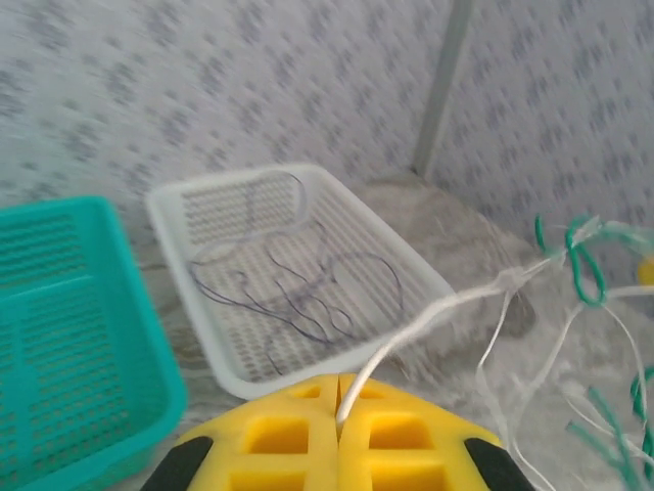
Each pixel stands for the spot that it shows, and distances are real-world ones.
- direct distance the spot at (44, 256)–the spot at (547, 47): 81.3 cm
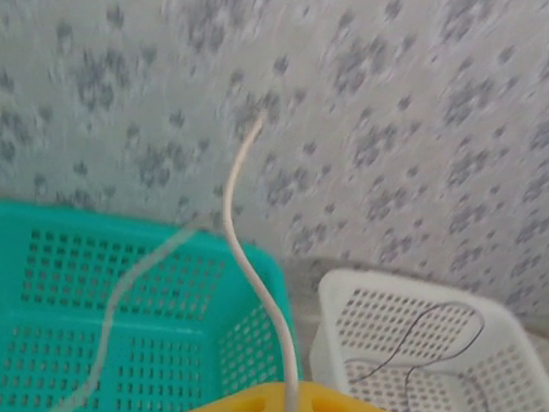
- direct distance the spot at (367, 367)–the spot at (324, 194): 21.2 cm
